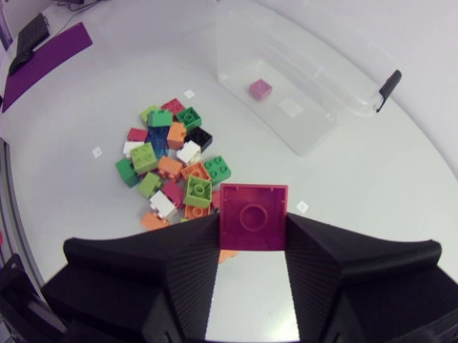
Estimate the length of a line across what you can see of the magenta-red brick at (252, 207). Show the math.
Physical size: about 3.3 cm
Endpoints: (251, 251), (253, 184)
Size in pixels = sqrt((253 - 251)^2 + (251 - 184)^2) = 67 px
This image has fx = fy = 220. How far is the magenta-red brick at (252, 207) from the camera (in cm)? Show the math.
Depth = focal length * physical size / size in pixels = 220 * 3.3 / 67 = 10.8 cm
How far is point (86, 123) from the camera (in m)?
0.310
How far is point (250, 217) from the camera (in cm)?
10.2
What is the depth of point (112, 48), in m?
0.410
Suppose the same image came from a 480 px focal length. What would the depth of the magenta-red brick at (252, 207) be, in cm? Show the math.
Depth = focal length * physical size / size in pixels = 480 * 3.3 / 67 = 23.6 cm
